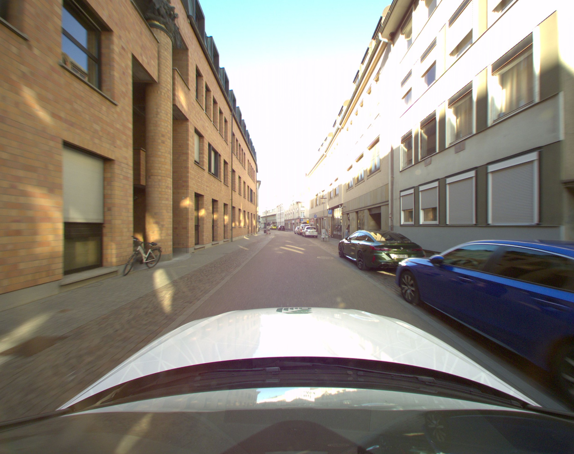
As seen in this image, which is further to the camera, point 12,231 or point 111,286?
point 111,286

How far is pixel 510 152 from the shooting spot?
5.38 meters

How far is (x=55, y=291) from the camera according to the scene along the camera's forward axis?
15.5ft

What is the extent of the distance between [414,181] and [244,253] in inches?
351

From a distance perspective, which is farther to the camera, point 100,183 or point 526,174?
point 100,183

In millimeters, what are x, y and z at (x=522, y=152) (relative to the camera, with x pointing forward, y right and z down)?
(5078, 5470, -1700)

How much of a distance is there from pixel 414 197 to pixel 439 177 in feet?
5.69

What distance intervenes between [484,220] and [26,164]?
10.9 meters

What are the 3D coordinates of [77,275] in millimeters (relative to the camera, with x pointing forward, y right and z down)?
(5456, -5423, 1243)

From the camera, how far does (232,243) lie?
18403mm

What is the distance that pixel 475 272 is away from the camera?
2.86 meters

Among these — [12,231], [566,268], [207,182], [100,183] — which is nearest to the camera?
[566,268]

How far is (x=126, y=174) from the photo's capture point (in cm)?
687

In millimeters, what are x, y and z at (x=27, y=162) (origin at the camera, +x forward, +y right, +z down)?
(4185, -5138, -1215)

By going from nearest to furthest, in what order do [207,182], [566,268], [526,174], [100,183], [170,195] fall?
[566,268] < [526,174] < [100,183] < [170,195] < [207,182]

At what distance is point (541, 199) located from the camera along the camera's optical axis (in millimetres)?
4741

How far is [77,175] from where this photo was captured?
18.1 feet

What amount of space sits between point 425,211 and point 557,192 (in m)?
4.66

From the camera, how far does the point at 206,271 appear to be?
24.4ft

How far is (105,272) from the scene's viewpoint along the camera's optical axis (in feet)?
19.5

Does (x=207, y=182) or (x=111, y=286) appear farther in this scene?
(x=207, y=182)

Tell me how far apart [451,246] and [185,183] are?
11954 millimetres

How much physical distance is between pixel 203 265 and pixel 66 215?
4.32 metres
